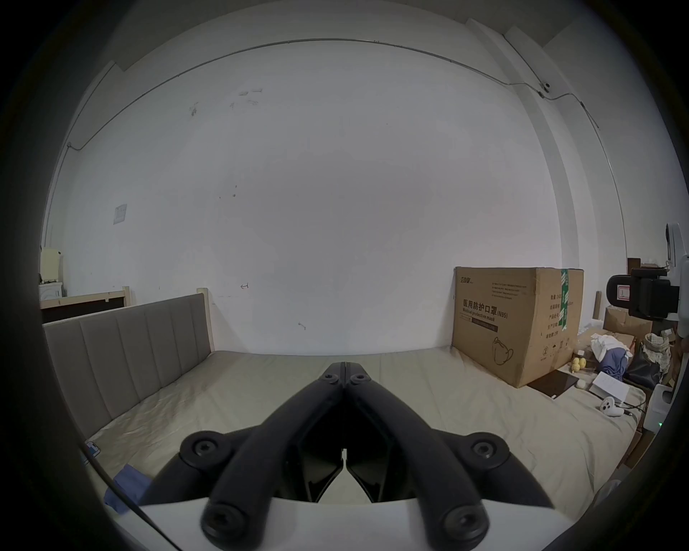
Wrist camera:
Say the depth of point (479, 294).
Roughly 90.8 centimetres from the viewpoint.
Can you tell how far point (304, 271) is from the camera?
About 108.8 centimetres from the camera.
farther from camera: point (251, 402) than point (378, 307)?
no
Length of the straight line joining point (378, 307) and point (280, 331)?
About 57.2 centimetres apart.
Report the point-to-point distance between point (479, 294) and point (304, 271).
roughly 94.6 centimetres
